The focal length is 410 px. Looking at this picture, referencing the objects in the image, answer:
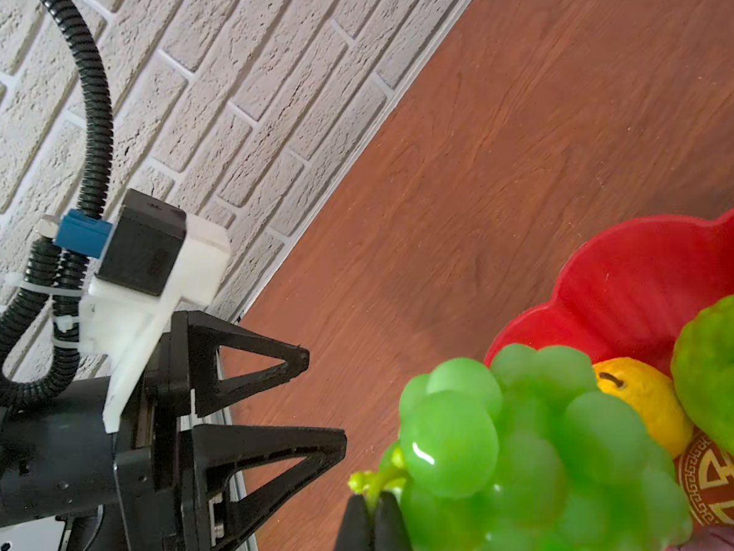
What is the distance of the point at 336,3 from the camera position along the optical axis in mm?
549

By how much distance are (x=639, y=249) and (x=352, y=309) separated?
0.950 feet

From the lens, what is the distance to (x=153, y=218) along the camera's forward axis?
0.560 feet

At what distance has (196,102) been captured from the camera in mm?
533

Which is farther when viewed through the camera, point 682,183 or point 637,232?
point 682,183

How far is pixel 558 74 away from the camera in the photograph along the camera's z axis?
1.287 ft

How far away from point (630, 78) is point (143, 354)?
0.40 m

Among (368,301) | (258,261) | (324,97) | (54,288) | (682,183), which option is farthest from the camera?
(258,261)

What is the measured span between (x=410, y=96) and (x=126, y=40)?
13.26 inches

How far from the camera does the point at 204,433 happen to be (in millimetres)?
197

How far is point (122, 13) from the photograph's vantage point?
1.507 ft

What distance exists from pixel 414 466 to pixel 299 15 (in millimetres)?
578

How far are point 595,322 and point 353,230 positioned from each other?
1.054ft

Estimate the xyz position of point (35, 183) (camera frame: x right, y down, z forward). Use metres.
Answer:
(-0.398, -0.102, 0.502)

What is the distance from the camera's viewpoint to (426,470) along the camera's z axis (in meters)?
0.09

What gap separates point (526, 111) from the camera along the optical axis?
402mm

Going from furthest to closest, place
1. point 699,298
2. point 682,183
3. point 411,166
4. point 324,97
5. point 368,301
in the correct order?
point 324,97 > point 411,166 > point 368,301 > point 682,183 > point 699,298

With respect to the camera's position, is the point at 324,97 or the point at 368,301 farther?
the point at 324,97

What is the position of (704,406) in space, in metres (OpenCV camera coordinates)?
(0.156, 0.057, 0.189)

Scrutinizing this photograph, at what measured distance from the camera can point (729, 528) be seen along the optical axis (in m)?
0.18

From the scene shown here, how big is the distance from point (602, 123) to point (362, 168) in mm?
300

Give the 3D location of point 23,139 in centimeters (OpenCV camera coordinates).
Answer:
(-39.0, -14.5, 47.6)
